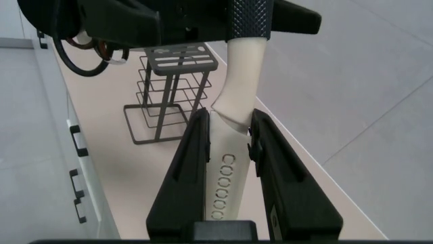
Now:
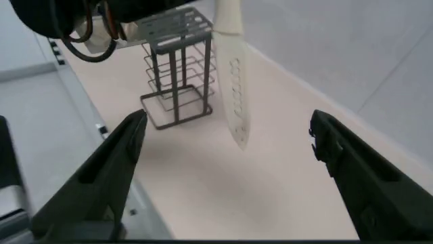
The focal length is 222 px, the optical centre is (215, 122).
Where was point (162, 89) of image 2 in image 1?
[148, 102]
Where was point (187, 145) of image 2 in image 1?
[162, 166]
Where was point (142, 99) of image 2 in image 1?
[125, 109]
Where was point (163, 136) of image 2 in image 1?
[139, 151]
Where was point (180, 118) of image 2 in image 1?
[161, 136]
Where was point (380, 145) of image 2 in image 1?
[339, 198]
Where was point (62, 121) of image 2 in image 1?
[25, 105]
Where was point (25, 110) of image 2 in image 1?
out of view
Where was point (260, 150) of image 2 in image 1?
hidden
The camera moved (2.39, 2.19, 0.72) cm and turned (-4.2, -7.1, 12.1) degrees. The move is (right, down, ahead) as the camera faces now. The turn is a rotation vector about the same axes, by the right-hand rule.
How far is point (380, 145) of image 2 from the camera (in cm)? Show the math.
Match in image 1: (339, 198)
Lens distortion: small
Corrected for the turn = (339, 198) rotated by (4.2, 7.1, -12.1) degrees = (388, 154)
Shift in y = 154 - 145 = 9 px, too small to triangulate
Estimated depth: about 50.9 cm
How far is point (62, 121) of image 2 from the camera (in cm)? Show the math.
Match in image 1: (25, 105)
Lens distortion: small
Corrected for the turn = (25, 105) rotated by (4.2, 7.1, -12.1) degrees = (67, 125)
Shift in x = 67 - 62 = 5 px, too small to triangulate
Estimated depth: about 133.8 cm
